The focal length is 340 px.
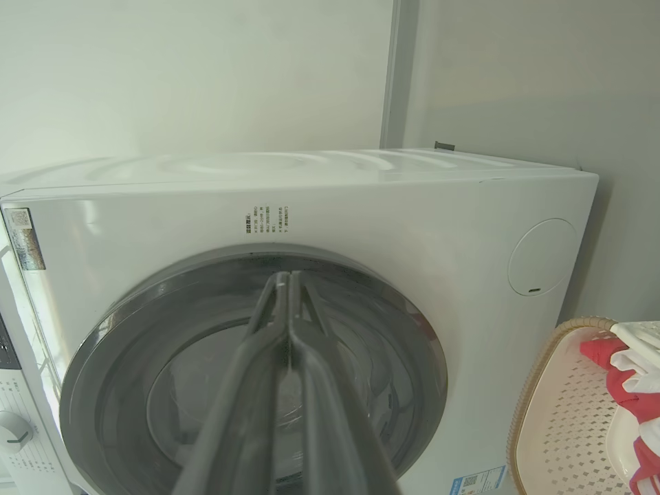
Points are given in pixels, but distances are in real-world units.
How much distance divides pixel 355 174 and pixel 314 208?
94 millimetres

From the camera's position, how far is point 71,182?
38.0 cm

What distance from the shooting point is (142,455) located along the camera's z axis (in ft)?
1.411

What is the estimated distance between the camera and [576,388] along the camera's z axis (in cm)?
43.0

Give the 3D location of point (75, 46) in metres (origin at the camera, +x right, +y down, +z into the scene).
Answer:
(-0.618, -0.492, 0.789)

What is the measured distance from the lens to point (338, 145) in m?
1.048

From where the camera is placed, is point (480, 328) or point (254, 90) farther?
point (254, 90)

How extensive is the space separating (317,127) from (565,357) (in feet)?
2.735

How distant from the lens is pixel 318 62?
0.952 meters

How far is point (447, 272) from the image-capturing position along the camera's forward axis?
1.540ft

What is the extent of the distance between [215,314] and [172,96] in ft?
2.453

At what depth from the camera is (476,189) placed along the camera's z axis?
444 mm

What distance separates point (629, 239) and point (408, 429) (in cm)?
40.4

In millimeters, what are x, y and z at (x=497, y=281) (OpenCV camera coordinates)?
(239, 49, 498)

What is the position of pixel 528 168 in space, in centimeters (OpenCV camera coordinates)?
(29.7, -11.8, 53.5)

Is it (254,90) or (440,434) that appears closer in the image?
(440,434)

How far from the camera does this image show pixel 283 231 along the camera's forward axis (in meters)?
0.395

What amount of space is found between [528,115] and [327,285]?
1.707 ft

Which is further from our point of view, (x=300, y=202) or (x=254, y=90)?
(x=254, y=90)

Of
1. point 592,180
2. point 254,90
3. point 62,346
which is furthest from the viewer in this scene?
point 254,90

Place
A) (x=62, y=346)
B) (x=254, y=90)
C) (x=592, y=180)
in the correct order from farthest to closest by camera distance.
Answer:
(x=254, y=90) → (x=592, y=180) → (x=62, y=346)

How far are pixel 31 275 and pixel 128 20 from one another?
75.3 centimetres

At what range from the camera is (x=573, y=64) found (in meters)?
0.541
